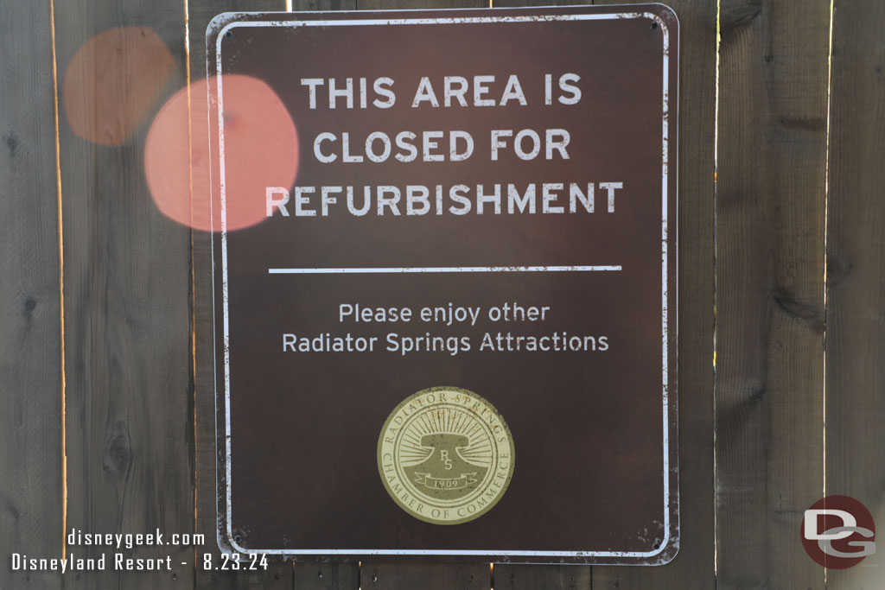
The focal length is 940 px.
Tell me how wide the gold circular seal is. Report lengths in inches.
about 6.0 inches
Find the real distance, not the image one, between the horizontal white divider line at pixel [427, 270] and the gold circular seal at pixel [445, 455]. Report lengths in inches.
about 8.1 inches
depth from camera for the horizontal white divider line
Report lengths in inches.
about 40.4 inches
